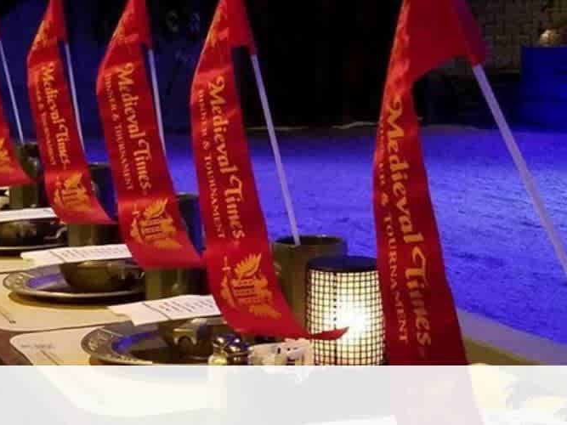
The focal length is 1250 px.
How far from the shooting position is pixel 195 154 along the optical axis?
5.52 ft

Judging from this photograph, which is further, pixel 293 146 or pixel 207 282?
pixel 293 146

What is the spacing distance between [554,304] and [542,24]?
1116 centimetres

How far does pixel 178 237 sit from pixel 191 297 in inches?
6.3

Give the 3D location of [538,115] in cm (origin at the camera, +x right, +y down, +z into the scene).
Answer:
(279, -107, 1378)

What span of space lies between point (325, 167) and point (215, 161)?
29.0 ft

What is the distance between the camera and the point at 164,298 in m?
1.87

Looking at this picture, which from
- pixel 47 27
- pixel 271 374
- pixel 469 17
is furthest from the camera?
pixel 47 27

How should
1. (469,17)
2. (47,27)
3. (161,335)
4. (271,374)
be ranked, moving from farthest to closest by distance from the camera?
1. (47,27)
2. (161,335)
3. (271,374)
4. (469,17)

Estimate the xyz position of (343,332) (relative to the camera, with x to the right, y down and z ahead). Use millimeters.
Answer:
(70, 141, 1463)

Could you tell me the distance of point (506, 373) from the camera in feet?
5.03

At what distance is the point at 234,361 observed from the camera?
4.56 feet

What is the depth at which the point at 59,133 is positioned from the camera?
2507 mm

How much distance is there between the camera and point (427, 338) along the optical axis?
1.20 meters

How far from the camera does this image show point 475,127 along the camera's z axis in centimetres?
1422

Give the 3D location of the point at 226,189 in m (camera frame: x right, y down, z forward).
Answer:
(-0.07, -0.03, 1.64)

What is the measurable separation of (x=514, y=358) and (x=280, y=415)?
1.20 ft

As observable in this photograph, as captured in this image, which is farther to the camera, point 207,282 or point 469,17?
point 207,282

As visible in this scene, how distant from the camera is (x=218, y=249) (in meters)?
1.64

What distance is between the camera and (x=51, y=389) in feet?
5.05

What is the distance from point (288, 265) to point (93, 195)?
85cm

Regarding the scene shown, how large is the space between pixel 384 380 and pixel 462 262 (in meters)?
4.68

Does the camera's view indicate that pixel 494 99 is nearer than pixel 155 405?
Yes
